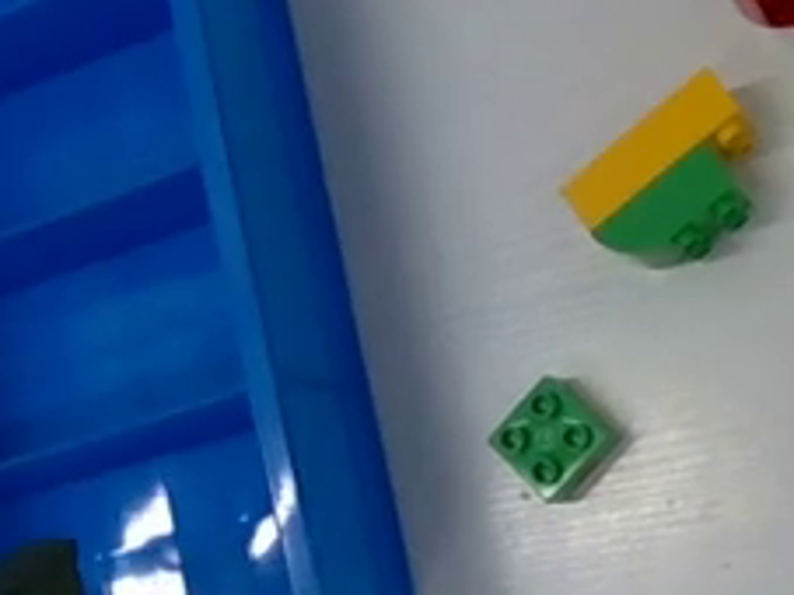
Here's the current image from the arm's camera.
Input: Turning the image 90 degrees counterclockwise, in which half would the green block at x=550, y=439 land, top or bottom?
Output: top
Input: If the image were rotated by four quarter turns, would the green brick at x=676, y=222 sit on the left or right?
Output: right
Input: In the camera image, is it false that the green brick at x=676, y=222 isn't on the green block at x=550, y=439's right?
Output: yes
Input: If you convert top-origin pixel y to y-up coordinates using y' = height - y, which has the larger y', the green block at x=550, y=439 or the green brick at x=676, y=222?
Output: the green brick
